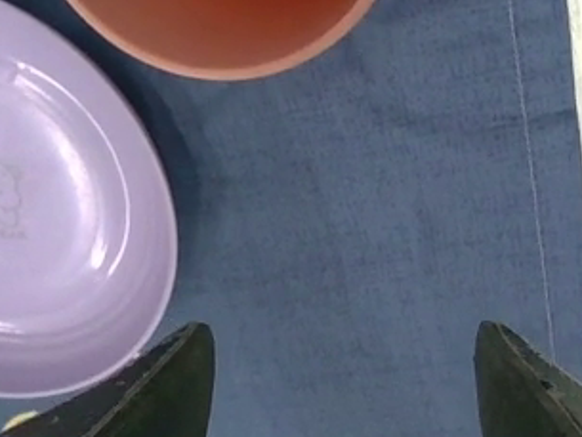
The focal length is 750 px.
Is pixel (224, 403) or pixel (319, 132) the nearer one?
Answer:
Pixel (319, 132).
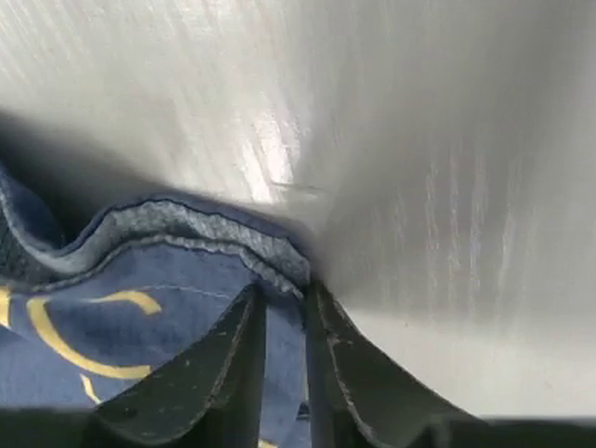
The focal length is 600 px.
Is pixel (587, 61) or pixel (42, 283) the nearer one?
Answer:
Pixel (587, 61).
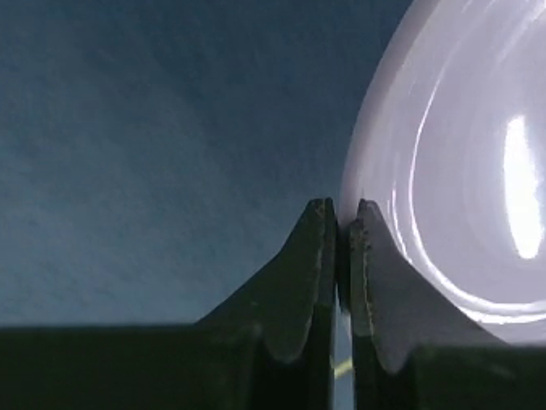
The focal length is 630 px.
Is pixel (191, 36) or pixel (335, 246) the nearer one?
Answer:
Pixel (335, 246).
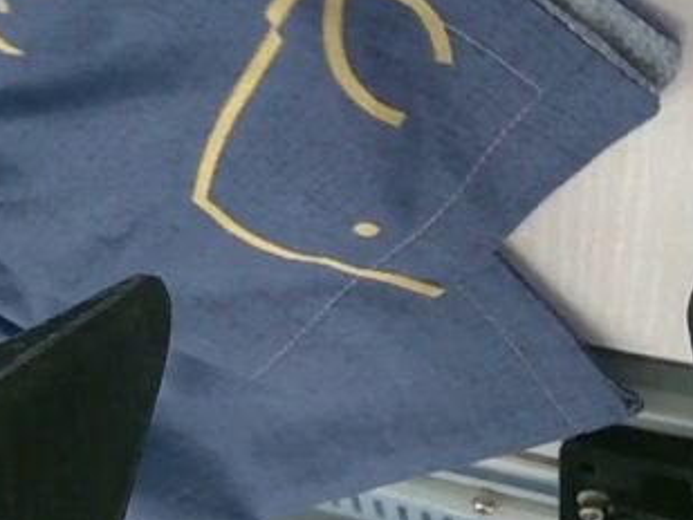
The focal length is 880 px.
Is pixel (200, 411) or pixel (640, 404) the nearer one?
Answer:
Pixel (640, 404).
